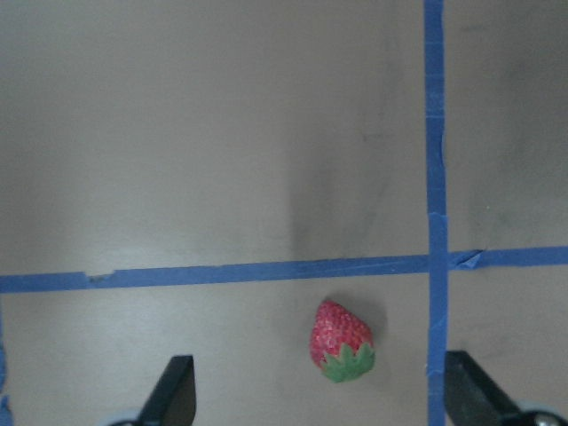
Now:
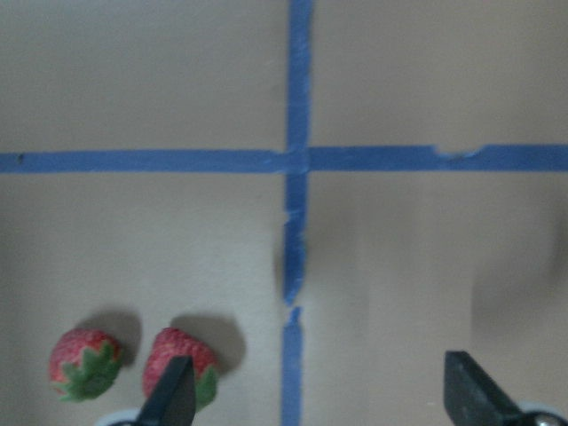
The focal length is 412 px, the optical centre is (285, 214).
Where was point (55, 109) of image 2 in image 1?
out of view
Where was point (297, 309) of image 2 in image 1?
out of view
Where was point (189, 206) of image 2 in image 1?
out of view
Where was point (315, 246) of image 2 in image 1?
out of view
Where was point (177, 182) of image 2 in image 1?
out of view
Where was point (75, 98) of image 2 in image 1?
out of view
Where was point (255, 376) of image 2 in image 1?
out of view
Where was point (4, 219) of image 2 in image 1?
out of view
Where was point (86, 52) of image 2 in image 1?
out of view
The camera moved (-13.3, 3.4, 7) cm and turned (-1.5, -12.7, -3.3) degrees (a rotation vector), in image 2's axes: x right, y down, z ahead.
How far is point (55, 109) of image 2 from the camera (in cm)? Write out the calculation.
Match in image 1: out of view, so can't triangulate
Depth by eye ≈ 19.1 cm
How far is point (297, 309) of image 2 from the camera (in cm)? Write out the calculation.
Match in image 1: out of view, so can't triangulate
Depth by eye ≈ 18.1 cm
